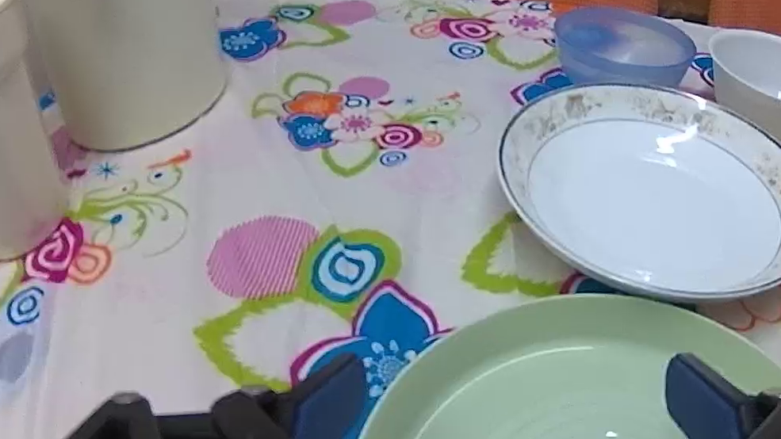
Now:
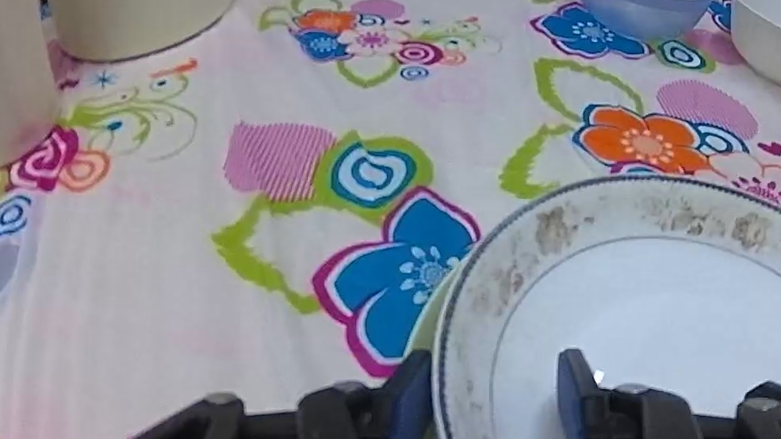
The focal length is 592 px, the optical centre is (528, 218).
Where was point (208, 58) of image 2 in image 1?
[200, 148]
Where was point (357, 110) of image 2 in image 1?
[337, 201]
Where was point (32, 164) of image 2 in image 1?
[44, 256]
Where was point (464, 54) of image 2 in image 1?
[442, 134]
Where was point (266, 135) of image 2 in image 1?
[252, 229]
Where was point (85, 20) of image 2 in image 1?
[87, 113]
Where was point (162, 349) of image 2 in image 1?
hidden
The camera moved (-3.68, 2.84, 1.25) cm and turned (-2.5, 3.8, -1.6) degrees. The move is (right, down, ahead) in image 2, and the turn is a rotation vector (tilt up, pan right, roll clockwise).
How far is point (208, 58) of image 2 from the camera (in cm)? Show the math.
Match in image 1: (200, 148)
Lens distortion: too large to triangulate
Depth ≈ 29.2 cm
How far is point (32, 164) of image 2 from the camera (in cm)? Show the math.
Match in image 1: (44, 256)
Lens distortion: too large to triangulate
Depth ≈ 21.0 cm
